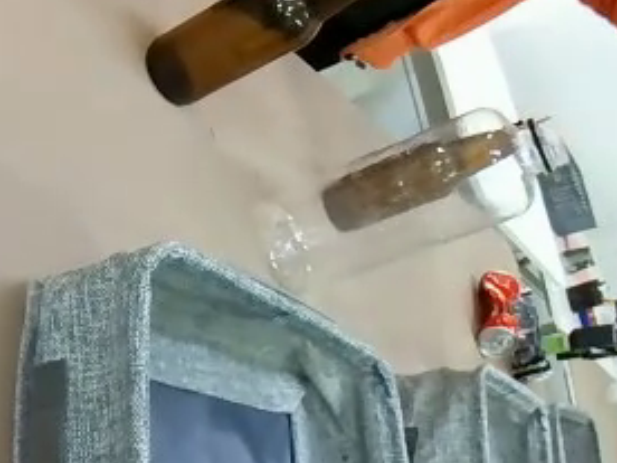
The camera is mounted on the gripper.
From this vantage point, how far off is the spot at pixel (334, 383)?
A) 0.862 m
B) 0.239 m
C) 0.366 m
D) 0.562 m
D) 0.562 m
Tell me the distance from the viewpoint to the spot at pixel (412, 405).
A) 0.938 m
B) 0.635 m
B) 0.635 m
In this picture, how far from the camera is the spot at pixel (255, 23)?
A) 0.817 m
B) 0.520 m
B) 0.520 m
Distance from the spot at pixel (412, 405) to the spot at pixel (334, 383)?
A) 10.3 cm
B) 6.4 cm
A) 10.3 cm
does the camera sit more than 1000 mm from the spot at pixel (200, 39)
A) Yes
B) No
B) No
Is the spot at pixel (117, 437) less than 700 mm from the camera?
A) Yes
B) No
A) Yes
